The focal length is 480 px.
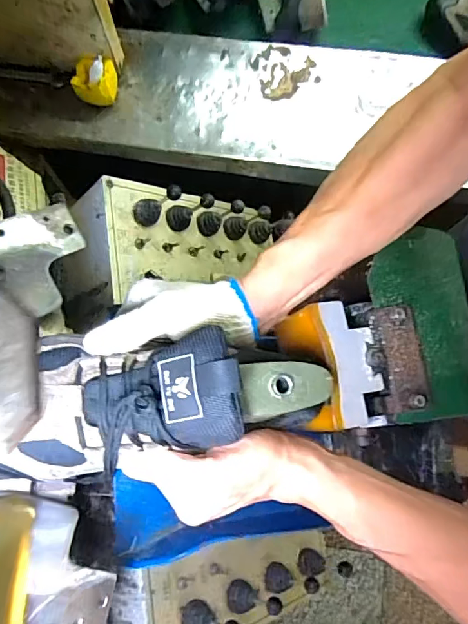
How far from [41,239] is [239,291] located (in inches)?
6.95

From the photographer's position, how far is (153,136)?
807 millimetres

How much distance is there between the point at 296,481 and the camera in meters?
0.347

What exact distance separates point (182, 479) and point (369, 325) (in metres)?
0.195

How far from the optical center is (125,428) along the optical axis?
1.028ft

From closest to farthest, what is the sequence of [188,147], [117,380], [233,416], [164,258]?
[233,416]
[117,380]
[164,258]
[188,147]

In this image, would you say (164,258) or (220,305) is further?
(164,258)

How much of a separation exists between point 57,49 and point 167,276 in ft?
1.413

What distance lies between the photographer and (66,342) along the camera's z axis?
34.9 cm

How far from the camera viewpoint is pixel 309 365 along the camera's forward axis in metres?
0.355

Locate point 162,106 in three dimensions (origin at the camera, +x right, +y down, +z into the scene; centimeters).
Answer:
(-12.8, -35.8, 81.9)

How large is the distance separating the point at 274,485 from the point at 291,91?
0.713 metres

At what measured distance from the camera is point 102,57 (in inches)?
30.14

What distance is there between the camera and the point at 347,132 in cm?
82.0

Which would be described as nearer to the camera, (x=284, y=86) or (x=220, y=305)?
(x=220, y=305)

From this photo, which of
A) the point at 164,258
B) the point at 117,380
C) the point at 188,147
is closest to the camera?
the point at 117,380

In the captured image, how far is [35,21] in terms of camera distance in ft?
2.350

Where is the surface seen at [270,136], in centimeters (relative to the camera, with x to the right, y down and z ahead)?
(5.8, -30.2, 82.1)

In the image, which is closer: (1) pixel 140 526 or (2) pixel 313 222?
(2) pixel 313 222

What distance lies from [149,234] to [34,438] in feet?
1.461

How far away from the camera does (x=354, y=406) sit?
1.233 feet

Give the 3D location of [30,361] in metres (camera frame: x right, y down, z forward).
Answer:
(-0.055, 0.013, 0.124)

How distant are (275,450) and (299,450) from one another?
2.2 centimetres
